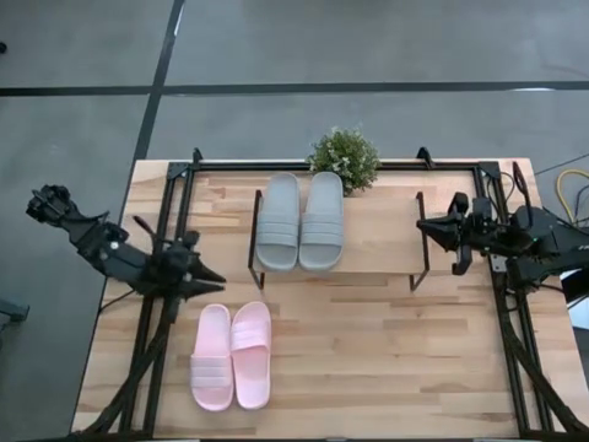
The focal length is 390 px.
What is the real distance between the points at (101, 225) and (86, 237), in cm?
3.3
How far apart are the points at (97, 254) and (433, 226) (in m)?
0.621
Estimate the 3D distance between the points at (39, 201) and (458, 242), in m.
0.815
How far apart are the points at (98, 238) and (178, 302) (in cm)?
18.4
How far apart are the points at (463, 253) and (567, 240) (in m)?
0.227
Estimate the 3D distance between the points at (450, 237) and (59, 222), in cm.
74.2
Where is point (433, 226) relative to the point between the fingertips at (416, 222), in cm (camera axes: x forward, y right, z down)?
-1.8, 2.9, 0.7
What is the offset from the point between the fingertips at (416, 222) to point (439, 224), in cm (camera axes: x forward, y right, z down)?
-0.2, 4.5, 0.2
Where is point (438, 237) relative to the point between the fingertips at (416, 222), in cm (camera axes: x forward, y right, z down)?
-0.7, 4.2, 2.9
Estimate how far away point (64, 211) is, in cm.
75.1
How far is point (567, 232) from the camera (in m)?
0.745
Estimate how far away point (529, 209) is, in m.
0.679
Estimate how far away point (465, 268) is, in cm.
69.7
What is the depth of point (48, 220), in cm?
83.6
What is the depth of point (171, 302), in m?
0.717
